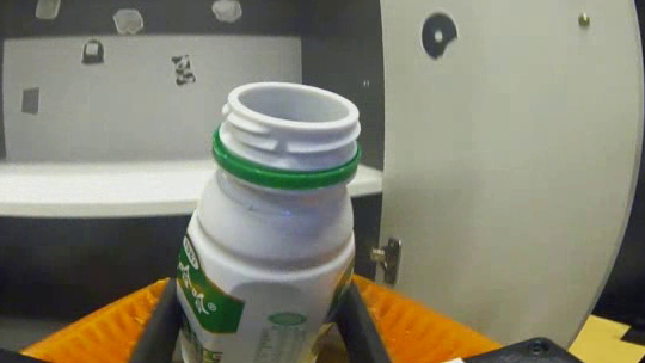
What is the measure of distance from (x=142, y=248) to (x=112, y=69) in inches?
11.58

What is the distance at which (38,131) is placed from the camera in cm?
43.8

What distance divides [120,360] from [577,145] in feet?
0.817

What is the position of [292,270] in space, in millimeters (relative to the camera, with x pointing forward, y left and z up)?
(93, 7, -25)

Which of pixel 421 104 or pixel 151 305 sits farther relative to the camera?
pixel 421 104

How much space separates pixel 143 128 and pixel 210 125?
0.102 meters

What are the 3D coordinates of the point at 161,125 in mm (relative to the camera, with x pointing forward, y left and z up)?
(520, 235, 88)

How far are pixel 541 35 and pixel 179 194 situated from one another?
323mm

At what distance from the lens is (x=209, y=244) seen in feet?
0.303

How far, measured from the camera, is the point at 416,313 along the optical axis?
0.124 meters

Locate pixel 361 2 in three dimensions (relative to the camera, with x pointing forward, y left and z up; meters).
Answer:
(0.390, -0.051, 0.227)

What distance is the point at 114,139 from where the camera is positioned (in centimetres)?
49.4

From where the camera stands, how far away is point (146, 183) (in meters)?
0.361

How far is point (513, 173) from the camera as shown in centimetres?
24.9

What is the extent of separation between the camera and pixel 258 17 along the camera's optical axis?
0.526 meters

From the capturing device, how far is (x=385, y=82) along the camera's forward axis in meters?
0.371

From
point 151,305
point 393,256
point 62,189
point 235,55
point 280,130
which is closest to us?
point 280,130

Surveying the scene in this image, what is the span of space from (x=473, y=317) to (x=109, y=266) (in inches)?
17.71

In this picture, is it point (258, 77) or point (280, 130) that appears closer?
point (280, 130)

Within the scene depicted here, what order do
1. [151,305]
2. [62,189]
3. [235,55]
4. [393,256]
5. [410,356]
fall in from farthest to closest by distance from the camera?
[235,55], [393,256], [62,189], [151,305], [410,356]

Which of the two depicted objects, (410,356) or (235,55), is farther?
(235,55)

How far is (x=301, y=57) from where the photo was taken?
57.4cm

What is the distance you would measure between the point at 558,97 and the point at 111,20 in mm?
543
